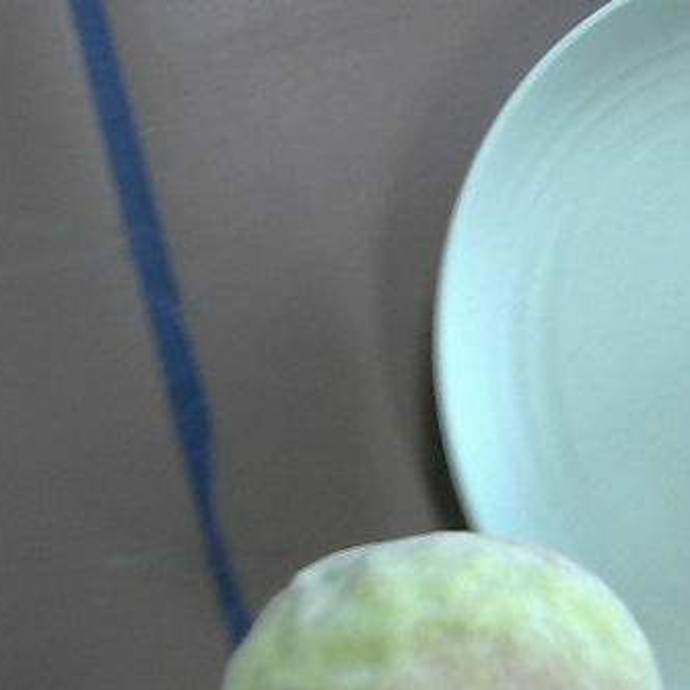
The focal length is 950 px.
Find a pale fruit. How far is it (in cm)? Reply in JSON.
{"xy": [433, 637], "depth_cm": 12.3}
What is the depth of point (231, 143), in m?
0.280
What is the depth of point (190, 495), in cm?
25.9
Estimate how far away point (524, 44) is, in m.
0.296
